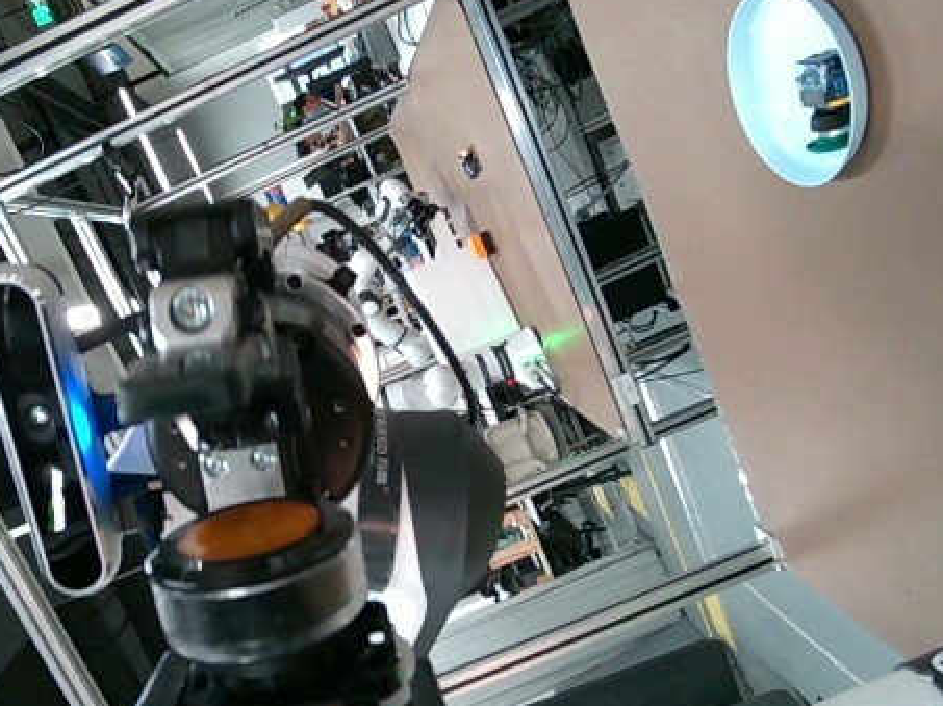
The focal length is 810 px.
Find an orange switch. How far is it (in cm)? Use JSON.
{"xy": [255, 540], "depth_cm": 13.7}
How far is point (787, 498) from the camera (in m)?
1.178
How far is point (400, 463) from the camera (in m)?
0.399
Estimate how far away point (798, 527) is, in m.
1.188
